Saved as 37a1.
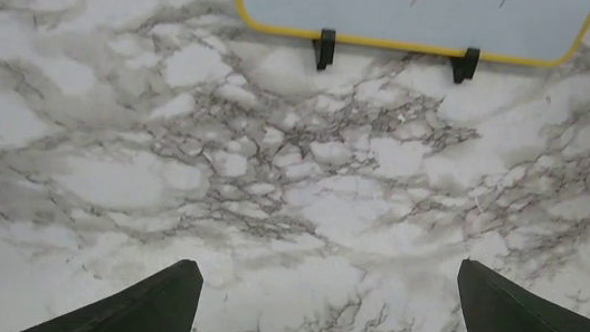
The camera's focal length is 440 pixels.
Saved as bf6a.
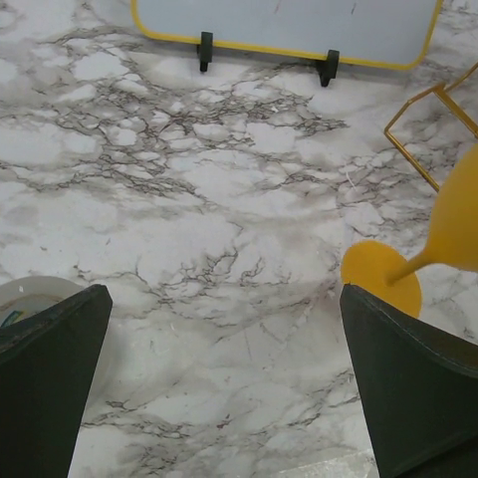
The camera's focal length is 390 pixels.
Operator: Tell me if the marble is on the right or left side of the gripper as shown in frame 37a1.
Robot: Left
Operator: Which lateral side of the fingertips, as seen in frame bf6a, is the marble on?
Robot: Left
